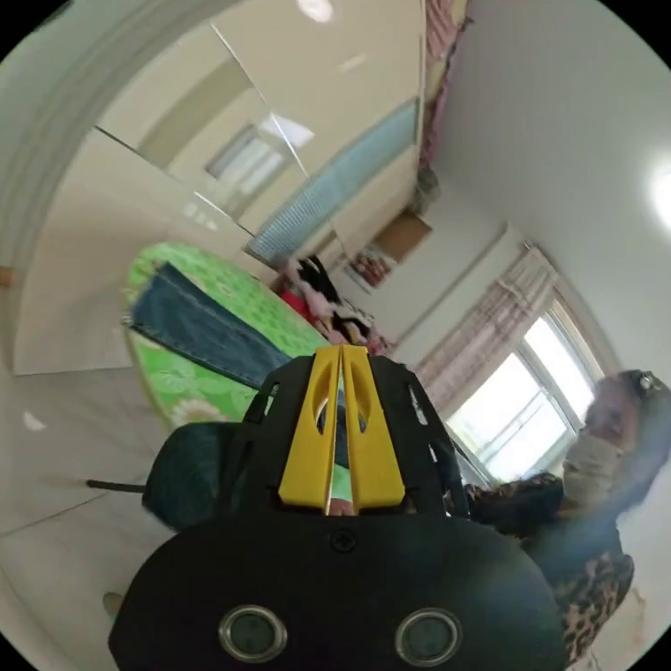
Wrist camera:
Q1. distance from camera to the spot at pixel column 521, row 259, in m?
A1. Roughly 2.431 meters

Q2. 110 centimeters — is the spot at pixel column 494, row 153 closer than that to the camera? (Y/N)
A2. N

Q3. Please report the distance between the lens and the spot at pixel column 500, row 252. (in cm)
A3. Roughly 254.0 centimeters

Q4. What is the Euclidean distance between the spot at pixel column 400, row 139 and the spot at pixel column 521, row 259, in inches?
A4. Roughly 80.7 inches

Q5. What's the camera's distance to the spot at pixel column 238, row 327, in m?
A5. Roughly 0.634 meters

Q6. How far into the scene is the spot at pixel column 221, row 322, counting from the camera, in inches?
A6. Roughly 22.6 inches

